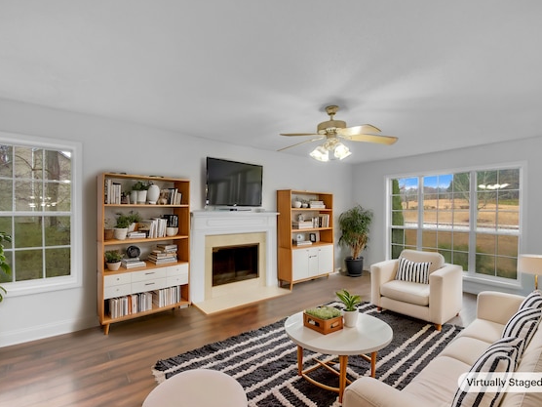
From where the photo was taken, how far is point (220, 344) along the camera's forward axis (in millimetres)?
2734

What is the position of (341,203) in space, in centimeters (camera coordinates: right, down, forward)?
(153, 1, 618)

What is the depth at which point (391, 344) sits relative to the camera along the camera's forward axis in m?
2.81

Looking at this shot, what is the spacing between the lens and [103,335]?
113 inches

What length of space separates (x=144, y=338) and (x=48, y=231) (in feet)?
5.16

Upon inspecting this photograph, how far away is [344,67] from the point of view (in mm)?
2101

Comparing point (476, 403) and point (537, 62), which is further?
point (537, 62)

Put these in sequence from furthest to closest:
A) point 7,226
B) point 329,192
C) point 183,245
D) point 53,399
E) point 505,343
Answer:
point 329,192 → point 183,245 → point 7,226 → point 53,399 → point 505,343

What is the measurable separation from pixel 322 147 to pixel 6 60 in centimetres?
255

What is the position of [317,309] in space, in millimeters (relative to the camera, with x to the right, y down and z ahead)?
(381, 890, 2305)

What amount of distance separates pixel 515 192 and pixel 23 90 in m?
6.24

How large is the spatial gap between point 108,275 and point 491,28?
370 cm

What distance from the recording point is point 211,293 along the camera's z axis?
4049mm

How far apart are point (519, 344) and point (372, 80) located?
194 cm

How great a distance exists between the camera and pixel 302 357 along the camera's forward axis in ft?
7.97

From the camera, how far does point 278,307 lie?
382cm

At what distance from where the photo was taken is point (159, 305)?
3285mm

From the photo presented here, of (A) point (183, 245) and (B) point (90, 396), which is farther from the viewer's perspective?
(A) point (183, 245)

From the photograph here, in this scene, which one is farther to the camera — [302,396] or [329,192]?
[329,192]

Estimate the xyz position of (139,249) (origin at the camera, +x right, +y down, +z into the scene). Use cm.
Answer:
(-164, 57, 336)

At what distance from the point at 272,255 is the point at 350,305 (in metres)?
2.61

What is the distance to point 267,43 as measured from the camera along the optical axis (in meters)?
1.80

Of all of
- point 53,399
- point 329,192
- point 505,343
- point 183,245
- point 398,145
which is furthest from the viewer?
point 329,192
